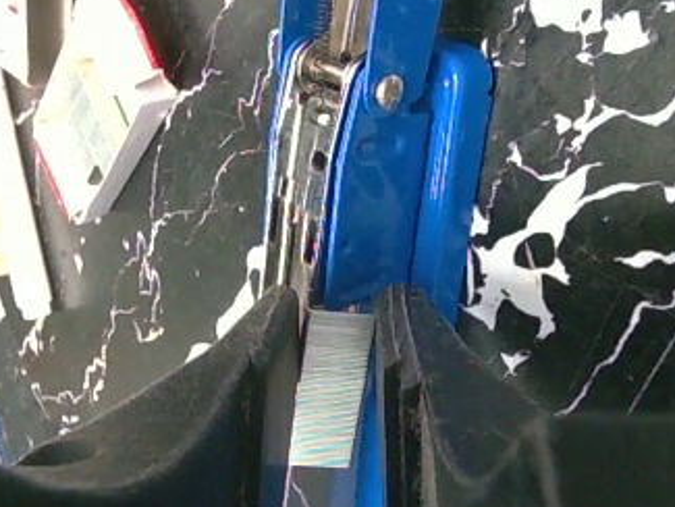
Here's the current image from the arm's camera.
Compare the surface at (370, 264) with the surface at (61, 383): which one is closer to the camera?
surface at (370, 264)
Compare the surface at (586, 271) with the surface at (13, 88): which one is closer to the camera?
surface at (586, 271)
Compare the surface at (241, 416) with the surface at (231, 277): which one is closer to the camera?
surface at (241, 416)
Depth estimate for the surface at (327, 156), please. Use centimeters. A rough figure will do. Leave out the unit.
14
